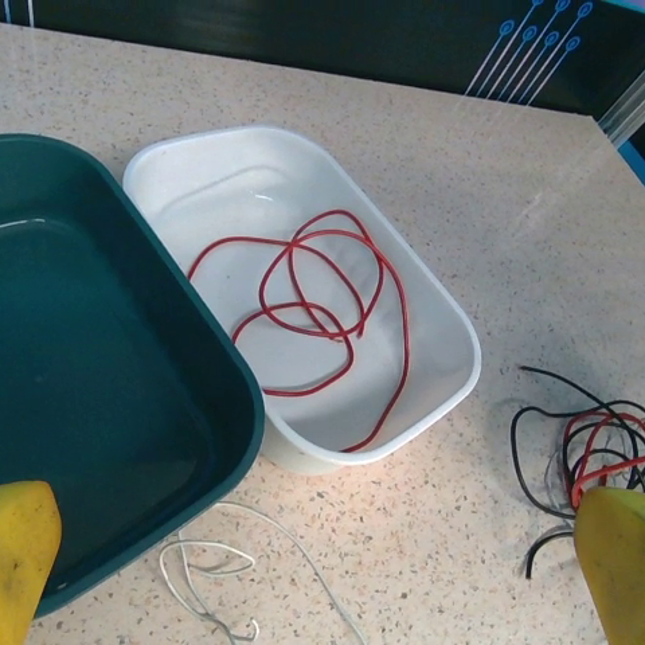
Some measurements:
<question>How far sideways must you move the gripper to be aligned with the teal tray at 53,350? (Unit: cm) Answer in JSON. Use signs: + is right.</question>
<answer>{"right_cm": -15.5}</answer>
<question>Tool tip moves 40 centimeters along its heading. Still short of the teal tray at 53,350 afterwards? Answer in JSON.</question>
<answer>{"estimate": false}</answer>
